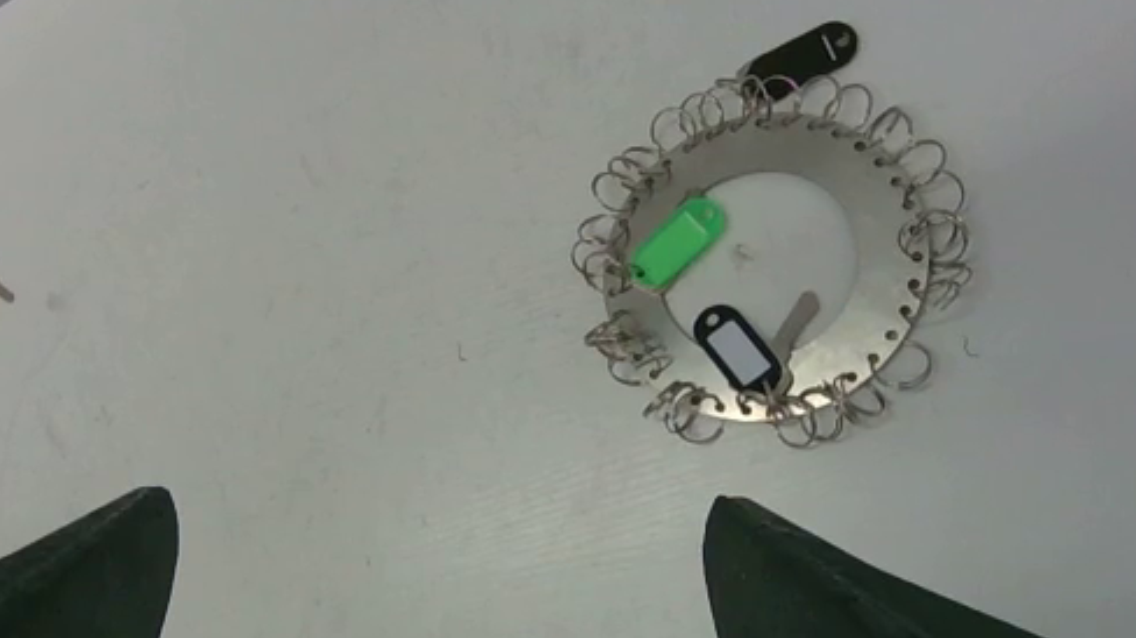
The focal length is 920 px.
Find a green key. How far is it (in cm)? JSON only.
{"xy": [699, 222], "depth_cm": 41.6}
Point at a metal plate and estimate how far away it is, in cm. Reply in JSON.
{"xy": [839, 161], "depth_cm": 39.7}
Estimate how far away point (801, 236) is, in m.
0.40
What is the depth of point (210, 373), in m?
0.55
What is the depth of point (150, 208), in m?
0.59
